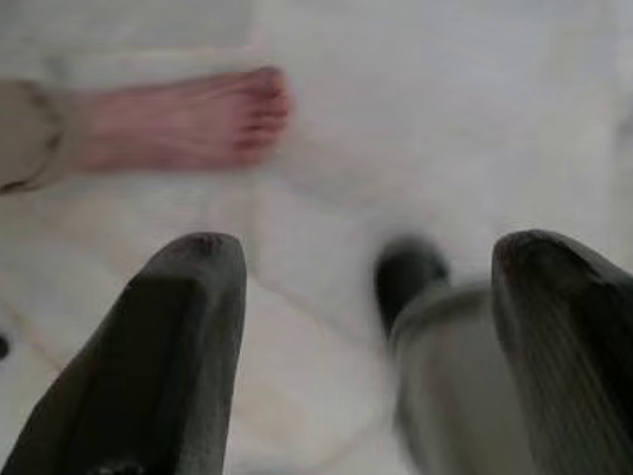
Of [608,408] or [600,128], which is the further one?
[600,128]

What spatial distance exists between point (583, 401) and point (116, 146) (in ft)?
1.896

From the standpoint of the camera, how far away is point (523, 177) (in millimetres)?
617

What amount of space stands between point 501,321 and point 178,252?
0.162ft

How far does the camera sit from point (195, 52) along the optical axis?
2.157 feet

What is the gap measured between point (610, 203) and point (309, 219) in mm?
272

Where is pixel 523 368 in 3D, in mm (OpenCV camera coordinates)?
(28, 18, 94)

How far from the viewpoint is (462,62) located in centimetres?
61.9

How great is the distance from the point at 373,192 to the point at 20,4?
42.2cm

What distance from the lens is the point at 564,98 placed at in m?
0.608

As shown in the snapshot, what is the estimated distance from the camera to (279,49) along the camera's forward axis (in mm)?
645

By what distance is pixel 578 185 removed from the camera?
2.005 feet

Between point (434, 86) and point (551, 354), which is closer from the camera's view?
point (551, 354)

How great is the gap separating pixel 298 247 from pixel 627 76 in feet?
1.100

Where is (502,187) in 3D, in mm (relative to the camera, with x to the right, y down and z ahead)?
(169, -46, 620)

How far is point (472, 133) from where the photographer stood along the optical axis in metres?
0.621

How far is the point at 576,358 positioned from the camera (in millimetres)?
72

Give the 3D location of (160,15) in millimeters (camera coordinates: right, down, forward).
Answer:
(-153, -217, 662)

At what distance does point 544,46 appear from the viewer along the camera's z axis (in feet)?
1.996

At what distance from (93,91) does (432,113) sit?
0.339 m

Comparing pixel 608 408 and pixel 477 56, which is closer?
pixel 608 408
